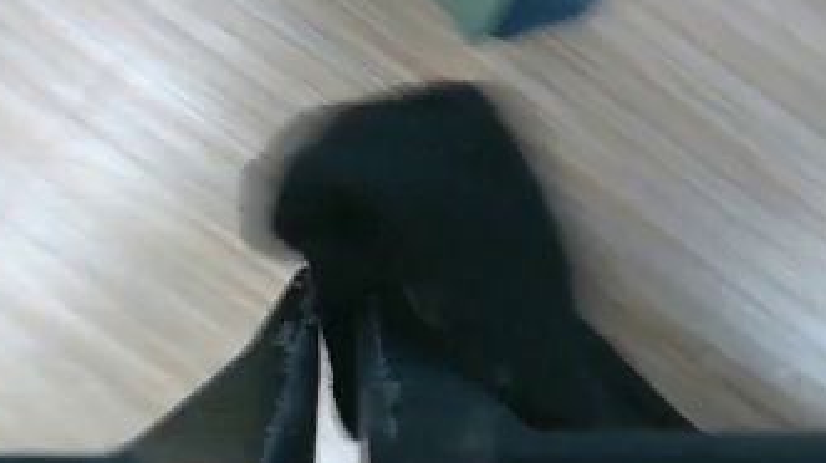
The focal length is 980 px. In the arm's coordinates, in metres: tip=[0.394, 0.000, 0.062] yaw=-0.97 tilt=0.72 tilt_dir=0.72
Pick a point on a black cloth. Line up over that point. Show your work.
Black cloth: at (409, 192)
Where the gripper would land: (374, 229)
Offset right in the picture ≈ 0.008 m
Offset up in the picture ≈ 0.012 m
Picture right, in the arm's axes = (cos(yaw), sin(yaw)) = (cos(-0.97), sin(-0.97)) = (0.565, -0.825)
Picture up, in the arm's axes = (-sin(yaw), cos(yaw)) = (0.825, 0.565)
Move = offset right × picture right + offset up × picture up = 0.008 × (0.565, -0.825) + 0.012 × (0.825, 0.565) = (0.014, 0.000) m
New position = tip + move = (0.394, 0.000) + (0.014, 0.000) = (0.408, 0.000) m
Length of the move = √(0.014² + 0.000²) = 0.014 m
Already lined up (within 0.02 m)? 0.014 < 0.02, so yes
